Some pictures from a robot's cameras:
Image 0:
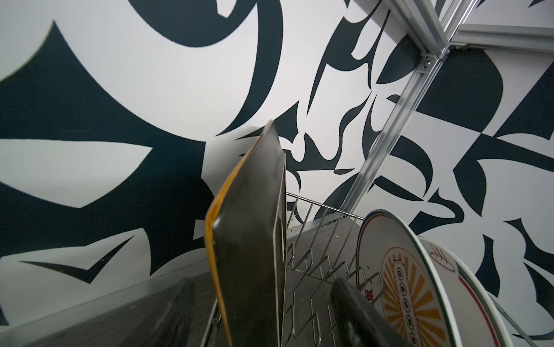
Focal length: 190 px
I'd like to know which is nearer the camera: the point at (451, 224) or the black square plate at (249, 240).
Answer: black square plate at (249, 240)
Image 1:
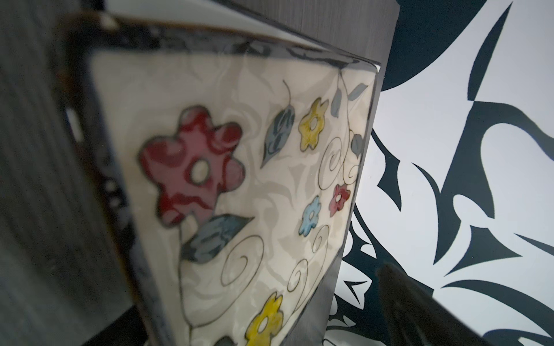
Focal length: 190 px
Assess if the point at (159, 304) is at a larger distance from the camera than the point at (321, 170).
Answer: no
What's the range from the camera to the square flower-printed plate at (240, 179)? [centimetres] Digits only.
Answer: 9.4
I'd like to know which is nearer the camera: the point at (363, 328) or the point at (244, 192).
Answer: point at (244, 192)
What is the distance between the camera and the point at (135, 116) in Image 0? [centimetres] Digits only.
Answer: 17.9
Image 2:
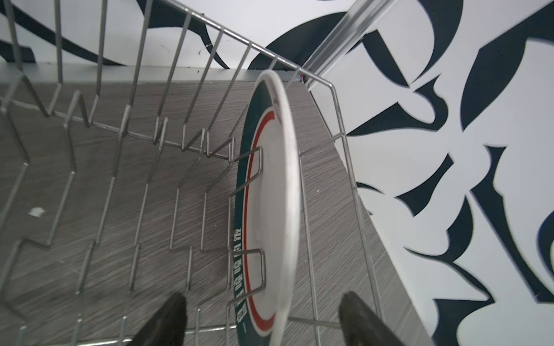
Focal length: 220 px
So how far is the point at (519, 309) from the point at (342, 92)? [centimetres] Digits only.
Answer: 42.1
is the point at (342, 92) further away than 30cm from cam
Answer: yes
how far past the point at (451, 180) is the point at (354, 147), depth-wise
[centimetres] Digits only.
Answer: 10.2
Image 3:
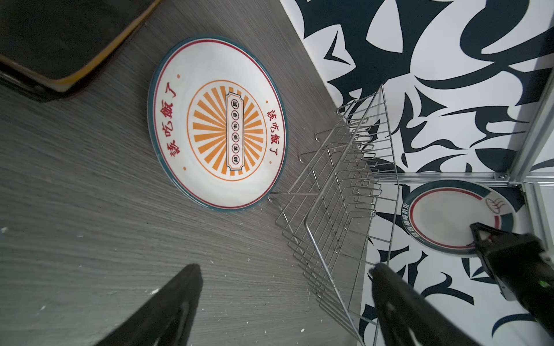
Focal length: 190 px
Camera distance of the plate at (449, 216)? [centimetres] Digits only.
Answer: 41.6
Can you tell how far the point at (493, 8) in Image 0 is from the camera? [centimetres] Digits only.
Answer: 37.6
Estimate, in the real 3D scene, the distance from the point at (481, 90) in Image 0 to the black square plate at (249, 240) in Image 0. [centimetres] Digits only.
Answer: 57.1
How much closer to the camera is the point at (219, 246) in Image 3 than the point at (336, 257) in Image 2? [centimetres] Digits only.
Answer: 6.7
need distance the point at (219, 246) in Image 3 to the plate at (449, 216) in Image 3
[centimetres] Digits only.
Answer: 47.0
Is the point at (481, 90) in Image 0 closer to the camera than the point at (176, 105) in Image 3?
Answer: no
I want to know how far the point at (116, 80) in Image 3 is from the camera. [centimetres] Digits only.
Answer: 17.4
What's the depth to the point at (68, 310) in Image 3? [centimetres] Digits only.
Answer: 14.8
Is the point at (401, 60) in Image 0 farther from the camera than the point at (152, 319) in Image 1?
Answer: yes
